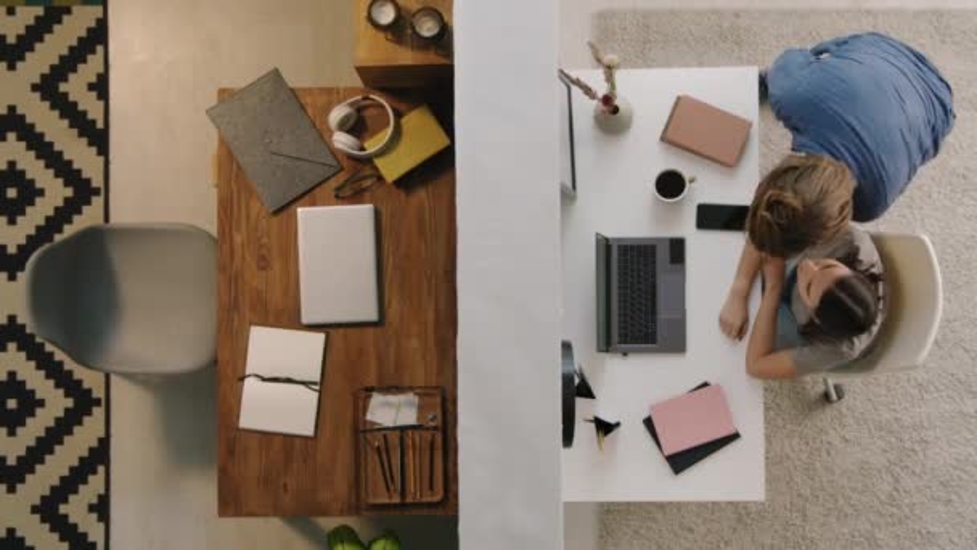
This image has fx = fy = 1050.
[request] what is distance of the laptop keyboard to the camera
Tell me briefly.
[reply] 9.7 feet from the camera.
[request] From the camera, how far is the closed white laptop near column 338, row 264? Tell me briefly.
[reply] Roughly 10.0 feet.
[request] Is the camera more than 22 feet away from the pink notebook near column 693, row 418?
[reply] no
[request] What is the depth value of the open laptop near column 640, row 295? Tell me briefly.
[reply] 9.7 feet from the camera.
